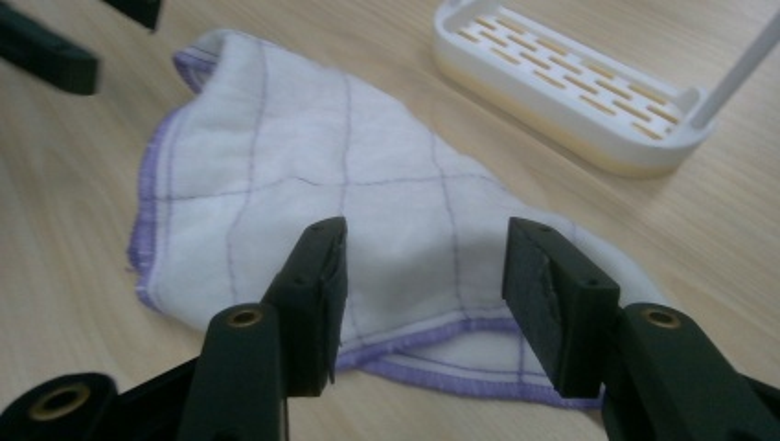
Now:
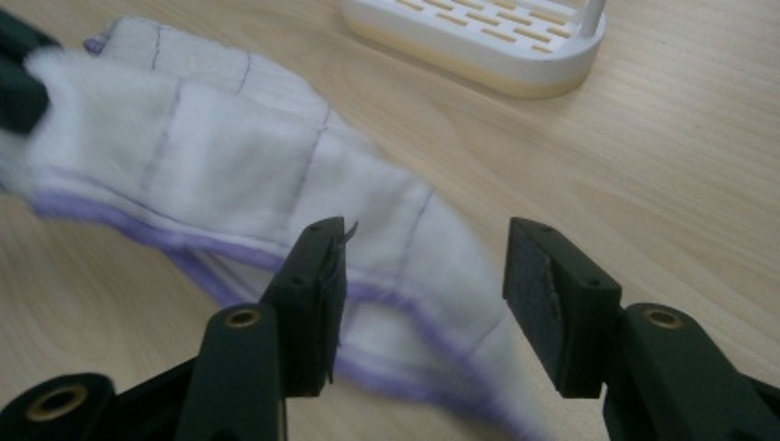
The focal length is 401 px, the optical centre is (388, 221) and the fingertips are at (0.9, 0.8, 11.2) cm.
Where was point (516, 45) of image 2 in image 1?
[615, 119]
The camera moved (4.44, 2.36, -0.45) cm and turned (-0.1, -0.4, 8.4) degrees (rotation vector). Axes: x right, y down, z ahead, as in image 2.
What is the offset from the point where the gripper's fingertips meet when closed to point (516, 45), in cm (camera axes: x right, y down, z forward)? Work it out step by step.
Same point in image 1: (615, 119)
Lens distortion: small
With the camera's turn undone = (615, 119) rotated by (0.1, 0.4, -8.4) degrees = (601, 85)
Disparity in x = 601 - 516 = 85 px
Pixels from centre = 601 - 388 = 213 px
Depth = (focal length · move right - pixels from centre · move ahead) / disparity = (401 · 4.44 - 213 · (-0.45)) / 85 = (1780.44 - (-95.85)) / 85 = 1876.29 / 85 = 22.1 cm
Right of the camera ≈ 7.1 cm
Down from the camera ≈ -9.9 cm
From the fingertips = (right, down, depth) - fingertips = (7.1, -9.9, 22.1) - (0.9, 0.8, 11.2) = (6.2, -10.7, 10.9) cm
Between the fingers? no
